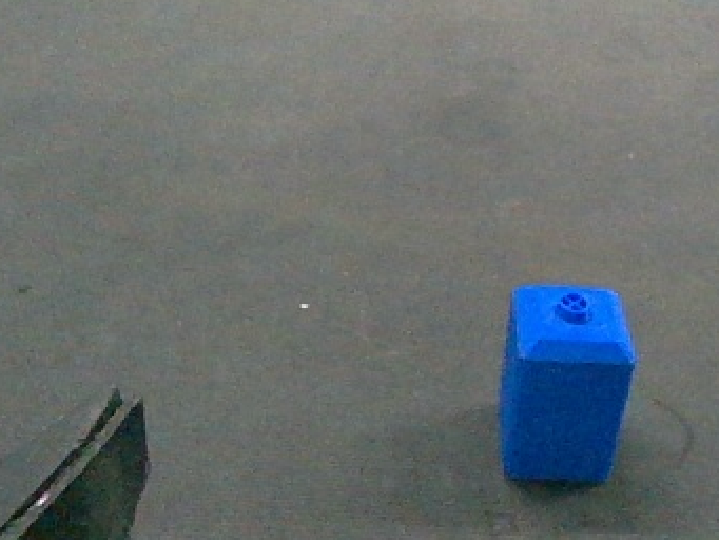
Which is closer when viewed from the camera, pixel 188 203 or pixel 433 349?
pixel 433 349

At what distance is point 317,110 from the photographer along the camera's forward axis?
2.208ft

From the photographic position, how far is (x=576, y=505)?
347mm

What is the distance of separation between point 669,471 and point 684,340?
0.10m

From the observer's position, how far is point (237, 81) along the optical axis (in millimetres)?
723

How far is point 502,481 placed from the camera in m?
0.36

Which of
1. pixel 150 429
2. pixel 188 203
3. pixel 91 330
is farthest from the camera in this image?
pixel 188 203

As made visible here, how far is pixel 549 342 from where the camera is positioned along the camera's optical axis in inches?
12.67

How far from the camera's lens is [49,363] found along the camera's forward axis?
424 millimetres

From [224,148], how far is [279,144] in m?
0.04

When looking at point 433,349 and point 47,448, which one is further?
point 433,349

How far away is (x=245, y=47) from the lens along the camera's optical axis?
0.79 metres

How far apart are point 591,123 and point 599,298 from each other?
0.35 meters

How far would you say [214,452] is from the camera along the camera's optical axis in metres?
0.38

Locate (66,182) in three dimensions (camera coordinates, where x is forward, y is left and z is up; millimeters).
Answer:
(574, 192, 59)

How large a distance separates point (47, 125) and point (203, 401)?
339mm

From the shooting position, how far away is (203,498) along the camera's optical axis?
356 millimetres

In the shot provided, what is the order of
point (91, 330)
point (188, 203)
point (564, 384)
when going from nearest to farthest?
1. point (564, 384)
2. point (91, 330)
3. point (188, 203)

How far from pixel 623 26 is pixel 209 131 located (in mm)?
473

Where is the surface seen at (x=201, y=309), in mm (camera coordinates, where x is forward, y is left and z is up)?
(459, 83, -20)

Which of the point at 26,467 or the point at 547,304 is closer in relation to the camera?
the point at 26,467

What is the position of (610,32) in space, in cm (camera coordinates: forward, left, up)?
(84.1, -25.7, 24.4)

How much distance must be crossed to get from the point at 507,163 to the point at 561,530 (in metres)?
0.32
